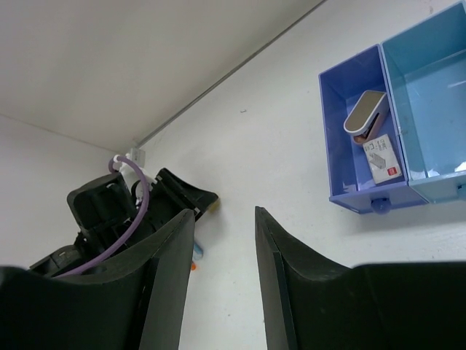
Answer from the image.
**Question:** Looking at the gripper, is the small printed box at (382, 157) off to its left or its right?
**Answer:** Right!

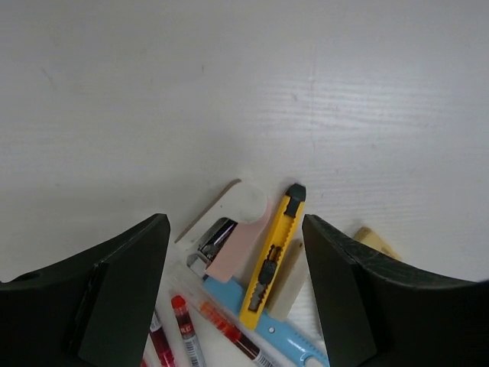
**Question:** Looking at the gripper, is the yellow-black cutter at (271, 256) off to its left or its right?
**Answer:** Right!

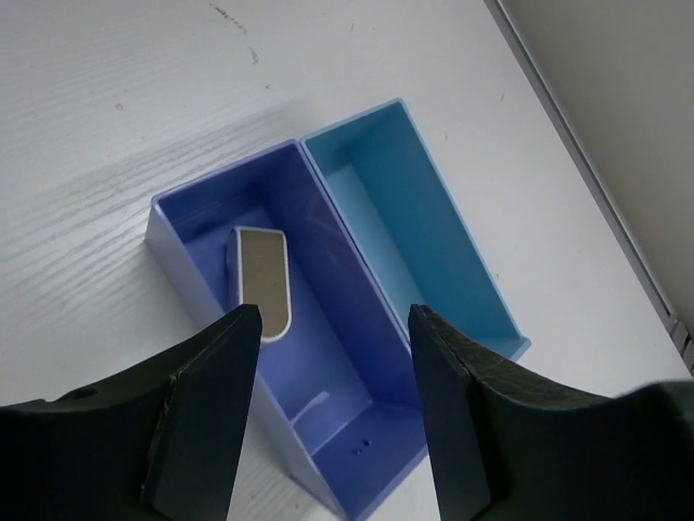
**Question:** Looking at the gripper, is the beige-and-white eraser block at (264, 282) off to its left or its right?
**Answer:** Left!

